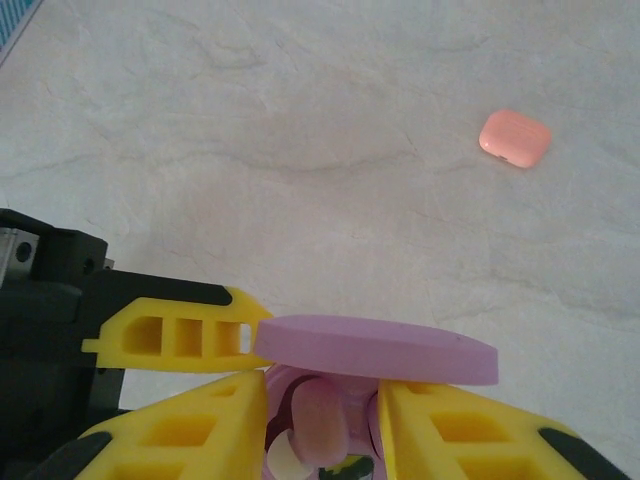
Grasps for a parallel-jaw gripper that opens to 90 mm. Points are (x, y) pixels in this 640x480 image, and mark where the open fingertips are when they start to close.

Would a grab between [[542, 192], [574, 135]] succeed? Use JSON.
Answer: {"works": false, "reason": "misses"}

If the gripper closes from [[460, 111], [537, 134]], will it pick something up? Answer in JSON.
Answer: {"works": false, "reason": "finger_hits_object"}

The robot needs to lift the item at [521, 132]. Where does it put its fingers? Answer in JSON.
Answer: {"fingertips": [[495, 169], [527, 113]]}

